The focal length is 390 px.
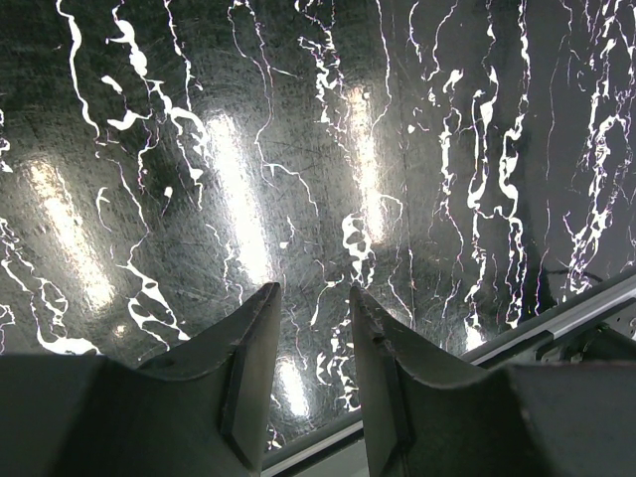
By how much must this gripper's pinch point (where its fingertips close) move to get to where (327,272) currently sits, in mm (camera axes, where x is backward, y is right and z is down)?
(-169, 8, 6)

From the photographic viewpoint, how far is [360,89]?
0.918ft

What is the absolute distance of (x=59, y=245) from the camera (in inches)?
9.13

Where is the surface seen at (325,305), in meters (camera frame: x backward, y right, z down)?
(-0.329, 0.005, 0.054)

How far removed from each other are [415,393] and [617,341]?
57.4 centimetres

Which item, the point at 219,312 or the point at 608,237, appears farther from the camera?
the point at 608,237

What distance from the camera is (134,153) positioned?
23.3 centimetres

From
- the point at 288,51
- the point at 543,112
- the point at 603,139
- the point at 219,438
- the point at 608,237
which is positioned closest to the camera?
the point at 219,438

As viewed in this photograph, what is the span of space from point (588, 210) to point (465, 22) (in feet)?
0.907

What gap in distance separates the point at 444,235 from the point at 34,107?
0.317 meters

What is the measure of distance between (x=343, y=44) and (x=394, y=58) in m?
0.043

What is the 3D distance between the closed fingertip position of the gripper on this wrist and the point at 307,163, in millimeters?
153

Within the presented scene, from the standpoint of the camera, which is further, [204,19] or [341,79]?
[341,79]

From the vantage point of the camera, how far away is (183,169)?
0.812ft

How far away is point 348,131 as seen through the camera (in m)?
0.286

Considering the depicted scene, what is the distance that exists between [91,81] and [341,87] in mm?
156

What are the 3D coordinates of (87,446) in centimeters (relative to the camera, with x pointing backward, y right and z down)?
(-3.6, -2.2, 1.9)

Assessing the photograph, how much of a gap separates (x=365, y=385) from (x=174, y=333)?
20.4 centimetres

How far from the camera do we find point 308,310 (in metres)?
0.323

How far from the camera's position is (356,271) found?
33.0 centimetres

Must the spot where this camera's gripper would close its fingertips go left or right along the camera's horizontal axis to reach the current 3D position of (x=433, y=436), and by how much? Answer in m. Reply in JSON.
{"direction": "right", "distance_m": 0.019}

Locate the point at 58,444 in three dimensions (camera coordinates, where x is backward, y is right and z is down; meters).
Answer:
(-0.032, -0.022, 0.017)

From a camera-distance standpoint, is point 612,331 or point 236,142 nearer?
point 236,142

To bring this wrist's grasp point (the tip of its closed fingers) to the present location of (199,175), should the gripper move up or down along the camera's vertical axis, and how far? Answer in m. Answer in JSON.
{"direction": "up", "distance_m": 0.063}

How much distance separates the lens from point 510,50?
32.3cm

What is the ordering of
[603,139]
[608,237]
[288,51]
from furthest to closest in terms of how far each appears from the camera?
[608,237] > [603,139] > [288,51]

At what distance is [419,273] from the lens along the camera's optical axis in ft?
1.188
